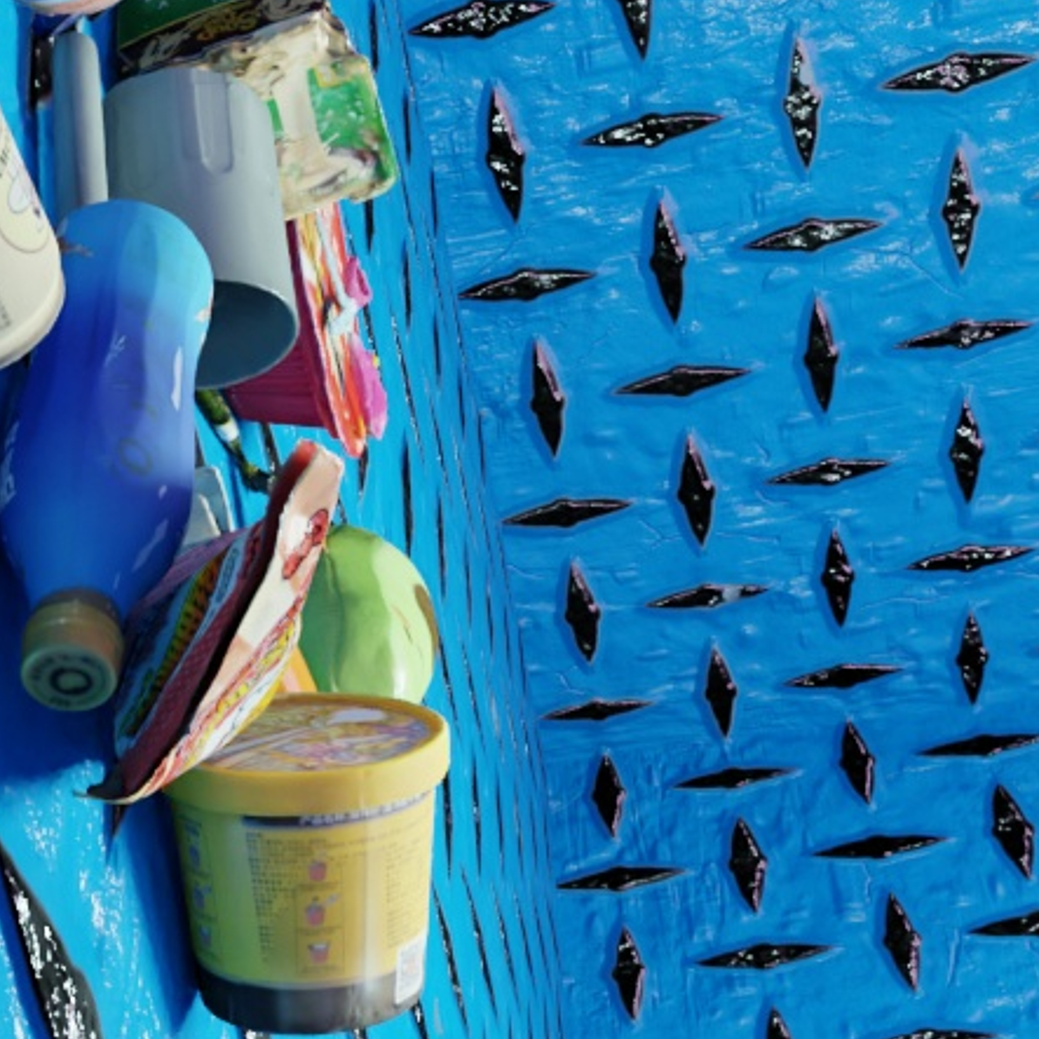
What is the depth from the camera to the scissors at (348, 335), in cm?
113.4
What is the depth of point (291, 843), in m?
0.81
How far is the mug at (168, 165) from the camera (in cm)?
85.7
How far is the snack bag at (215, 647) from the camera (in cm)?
72.6
